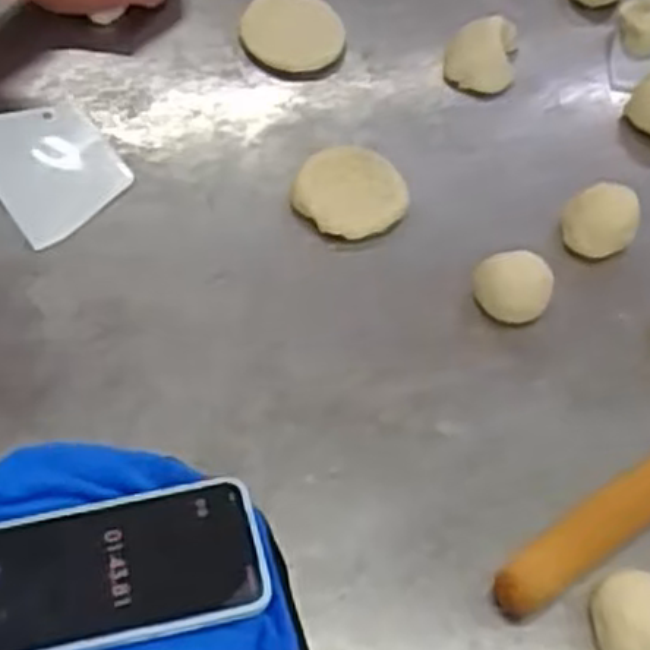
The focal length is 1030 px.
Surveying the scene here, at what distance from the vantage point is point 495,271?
657mm

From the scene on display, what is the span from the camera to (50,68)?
0.759 metres

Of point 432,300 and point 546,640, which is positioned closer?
point 546,640

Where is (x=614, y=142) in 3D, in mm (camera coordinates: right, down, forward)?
(212, -134, 767)

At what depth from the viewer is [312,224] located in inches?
27.49

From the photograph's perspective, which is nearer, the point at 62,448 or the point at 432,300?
the point at 62,448

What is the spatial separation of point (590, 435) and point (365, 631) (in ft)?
0.605

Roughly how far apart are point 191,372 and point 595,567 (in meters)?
0.261

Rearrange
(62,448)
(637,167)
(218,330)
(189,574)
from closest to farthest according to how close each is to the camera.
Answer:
(189,574), (62,448), (218,330), (637,167)

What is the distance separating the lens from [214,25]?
79.0cm

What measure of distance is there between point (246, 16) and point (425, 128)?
0.549 feet

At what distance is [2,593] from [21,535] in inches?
1.26

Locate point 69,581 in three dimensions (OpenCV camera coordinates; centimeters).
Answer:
(-12.7, 12.8, 50.8)

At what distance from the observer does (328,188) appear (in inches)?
27.70

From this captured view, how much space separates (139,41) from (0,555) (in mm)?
444

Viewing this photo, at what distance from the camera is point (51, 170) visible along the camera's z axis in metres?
0.698

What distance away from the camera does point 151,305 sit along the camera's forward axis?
0.659 metres

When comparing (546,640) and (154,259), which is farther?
(154,259)

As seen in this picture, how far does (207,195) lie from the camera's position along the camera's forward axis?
0.709 metres

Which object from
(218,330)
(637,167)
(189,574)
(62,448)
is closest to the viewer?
(189,574)

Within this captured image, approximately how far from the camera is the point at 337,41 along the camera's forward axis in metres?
0.797

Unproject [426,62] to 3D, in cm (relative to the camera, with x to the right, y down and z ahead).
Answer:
(7.7, -19.9, 78.5)

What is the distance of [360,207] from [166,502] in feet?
0.849
